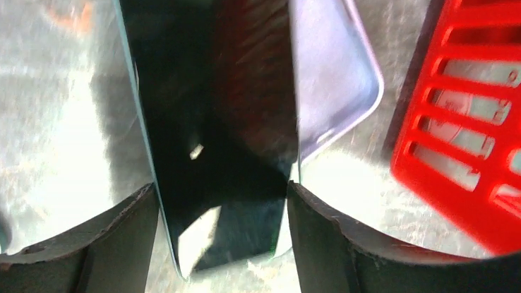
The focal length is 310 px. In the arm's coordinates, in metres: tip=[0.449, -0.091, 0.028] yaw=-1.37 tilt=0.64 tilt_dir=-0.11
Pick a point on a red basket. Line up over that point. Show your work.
Red basket: at (455, 162)
Going straight down, the gripper lands at: (222, 190)
Error right in the picture ≈ 0.099 m
Error up in the picture ≈ 0.018 m
Picture right, in the arm's axes = (cos(yaw), sin(yaw)) = (cos(-1.37), sin(-1.37)) = (0.199, -0.980)
Picture up, in the arm's axes = (-sin(yaw), cos(yaw)) = (0.980, 0.199)
Move = error right * picture right + error up * picture up = 0.099 * (0.199, -0.980) + 0.018 * (0.980, 0.199) = (0.037, -0.093) m
Goal = tip + move = (0.449, -0.091) + (0.037, -0.093) = (0.486, -0.184) m
Length of the move = sqrt(0.037^2 + (-0.093)^2) = 0.100 m
Lined up already (within 0.02 m)? 0.100 >= 0.02, so no
